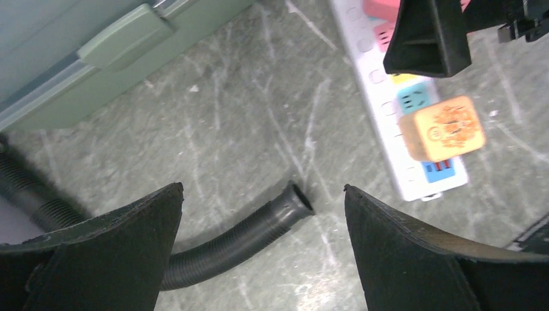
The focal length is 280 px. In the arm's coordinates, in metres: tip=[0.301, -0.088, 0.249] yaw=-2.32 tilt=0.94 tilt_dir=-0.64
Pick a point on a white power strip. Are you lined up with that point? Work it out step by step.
White power strip: pixel (424, 178)
Going straight down, the gripper lands at: (293, 177)
Gap right in the picture ≈ 0.160 m
Gap up in the picture ≈ 0.003 m
Picture right, in the arm's axes = (cos(yaw), sin(yaw)) = (cos(-2.32), sin(-2.32)) = (-0.681, -0.732)
Picture up, in the arm's axes = (-sin(yaw), cos(yaw)) = (0.732, -0.681)
Move = gap right · picture right + gap up · picture up = 0.160 · (-0.681, -0.732) + 0.003 · (0.732, -0.681) = (-0.107, -0.119) m
Goal = tip + move = (0.301, -0.088) + (-0.107, -0.119) = (0.194, -0.207) m
Length of the move = √((-0.107)² + (-0.119)²) = 0.160 m
Lined up (within 0.02 m)? 0.160 ≥ 0.02, so no
